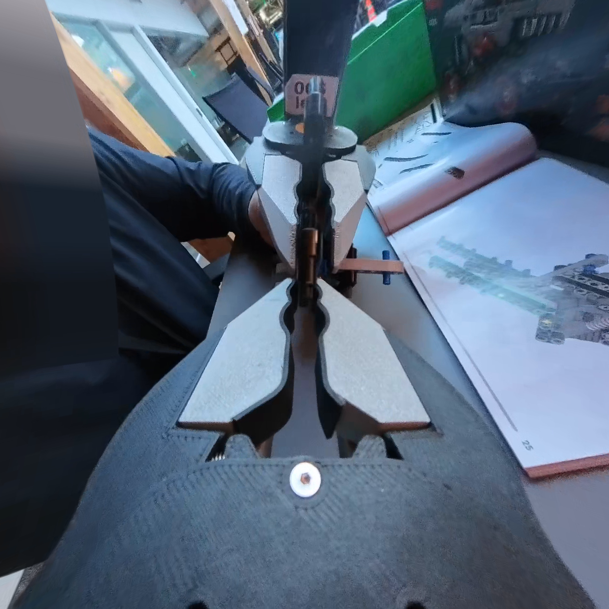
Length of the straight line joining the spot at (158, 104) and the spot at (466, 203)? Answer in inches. 200.7
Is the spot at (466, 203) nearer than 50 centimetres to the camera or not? Yep.
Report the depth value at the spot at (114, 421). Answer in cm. 25.8
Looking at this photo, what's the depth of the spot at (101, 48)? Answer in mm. 3227
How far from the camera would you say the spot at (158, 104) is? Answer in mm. 3765
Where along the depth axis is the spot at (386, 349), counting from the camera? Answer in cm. 8.7
